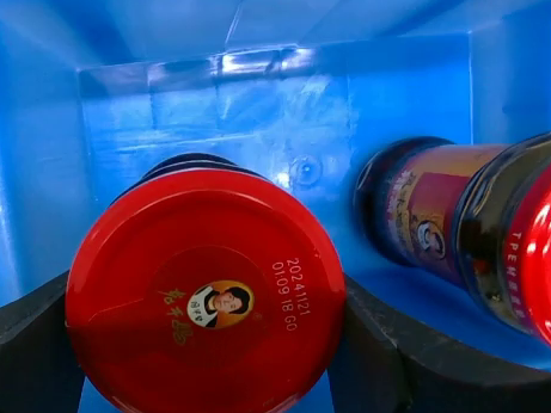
Input: What's the z-distance of the surface at 243,384 from the camera?
Output: 10.5cm
Input: What's the as-the-crow-flies distance from the surface at 527,203 to the surface at 414,84?
Output: 13.6cm
Input: Find the distance between the surface at 222,310 and the camera.
Output: 10.3cm
Input: How far back from the lens is the surface at 527,203?
Output: 13.7cm
